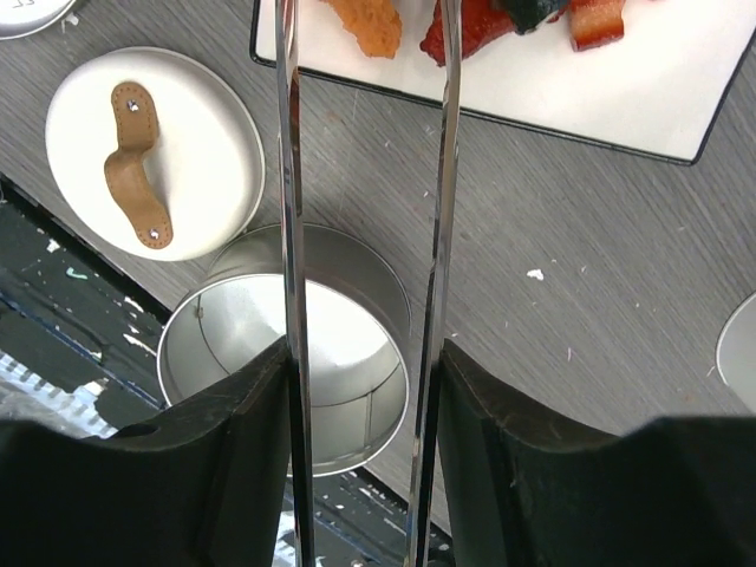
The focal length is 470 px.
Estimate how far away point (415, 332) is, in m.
0.300
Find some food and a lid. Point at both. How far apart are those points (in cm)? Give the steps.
Food: pixel (371, 20), depth ≈ 18.8 cm
Lid: pixel (154, 141), depth ≈ 22.0 cm
Offset across the image ≈ 11.1 cm
Depth offset = 22.0 − 18.8 = 3.2 cm
Distance = √(offset across the image² + depth offset²) = √(11.1² + 3.2²) = 11.6 cm
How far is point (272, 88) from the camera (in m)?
0.233
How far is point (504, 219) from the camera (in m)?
0.260
